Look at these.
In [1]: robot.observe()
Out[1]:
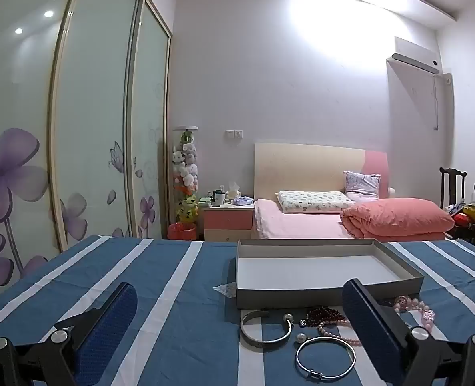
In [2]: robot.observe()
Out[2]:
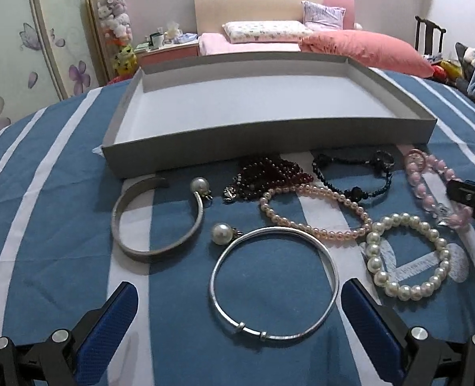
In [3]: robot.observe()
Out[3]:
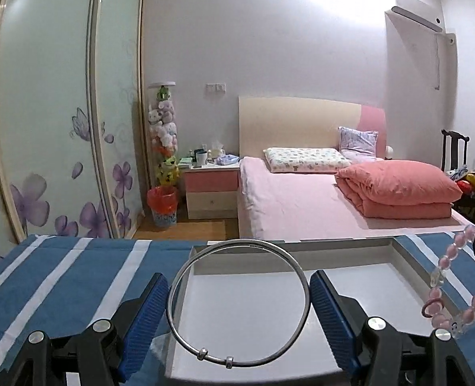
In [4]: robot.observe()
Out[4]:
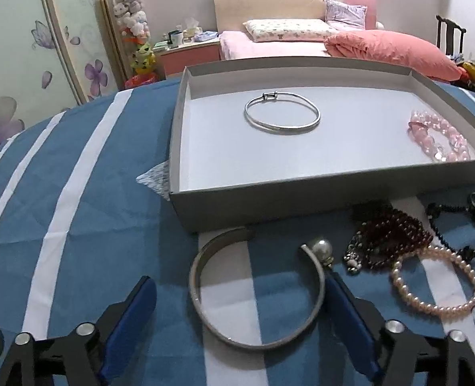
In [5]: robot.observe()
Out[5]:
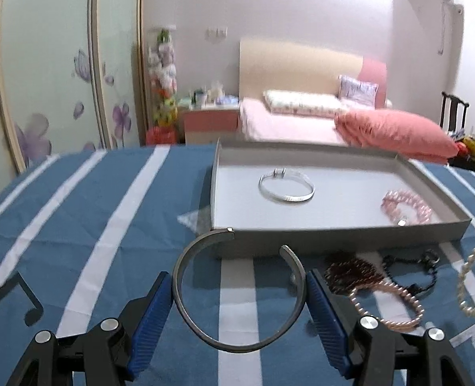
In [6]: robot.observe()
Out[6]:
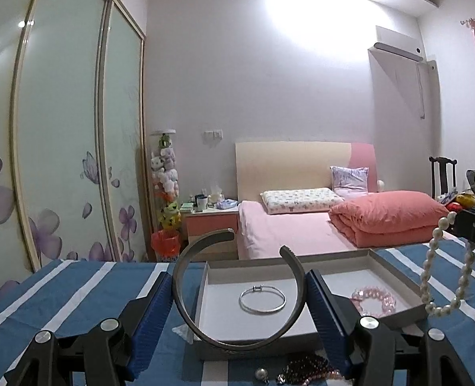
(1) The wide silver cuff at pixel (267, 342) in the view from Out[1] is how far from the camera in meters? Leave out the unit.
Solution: 0.25
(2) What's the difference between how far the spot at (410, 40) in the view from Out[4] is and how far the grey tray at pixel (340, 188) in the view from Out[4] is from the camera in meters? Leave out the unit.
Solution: 0.78
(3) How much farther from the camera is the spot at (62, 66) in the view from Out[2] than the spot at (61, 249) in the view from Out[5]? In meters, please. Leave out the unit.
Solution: 0.91
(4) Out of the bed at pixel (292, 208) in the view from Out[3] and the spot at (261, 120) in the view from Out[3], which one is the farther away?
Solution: spot at (261, 120) in the view from Out[3]
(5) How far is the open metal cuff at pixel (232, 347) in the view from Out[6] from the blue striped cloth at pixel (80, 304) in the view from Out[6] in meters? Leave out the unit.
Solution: 0.37
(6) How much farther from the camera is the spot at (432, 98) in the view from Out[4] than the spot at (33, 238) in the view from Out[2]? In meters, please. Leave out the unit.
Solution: 0.09
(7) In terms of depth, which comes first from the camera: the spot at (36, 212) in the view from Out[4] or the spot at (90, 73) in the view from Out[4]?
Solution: spot at (36, 212) in the view from Out[4]
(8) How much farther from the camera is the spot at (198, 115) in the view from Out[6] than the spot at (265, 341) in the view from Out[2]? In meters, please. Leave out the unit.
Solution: 2.17
